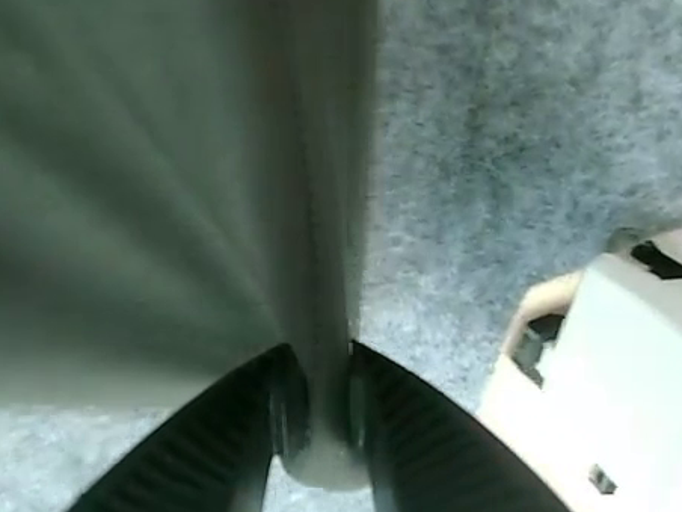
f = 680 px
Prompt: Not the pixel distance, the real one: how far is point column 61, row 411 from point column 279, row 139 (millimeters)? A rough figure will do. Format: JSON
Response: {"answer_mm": 88}

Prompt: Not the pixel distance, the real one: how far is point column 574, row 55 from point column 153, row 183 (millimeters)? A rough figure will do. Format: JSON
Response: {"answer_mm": 101}

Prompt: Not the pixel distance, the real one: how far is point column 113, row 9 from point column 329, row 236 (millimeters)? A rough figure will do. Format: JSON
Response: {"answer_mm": 65}

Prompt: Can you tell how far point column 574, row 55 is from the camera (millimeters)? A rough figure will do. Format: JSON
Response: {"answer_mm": 160}

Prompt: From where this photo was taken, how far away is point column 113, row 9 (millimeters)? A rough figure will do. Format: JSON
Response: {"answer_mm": 134}

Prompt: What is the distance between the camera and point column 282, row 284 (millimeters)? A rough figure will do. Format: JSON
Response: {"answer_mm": 159}

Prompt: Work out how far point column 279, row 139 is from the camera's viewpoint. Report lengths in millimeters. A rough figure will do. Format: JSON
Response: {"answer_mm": 146}

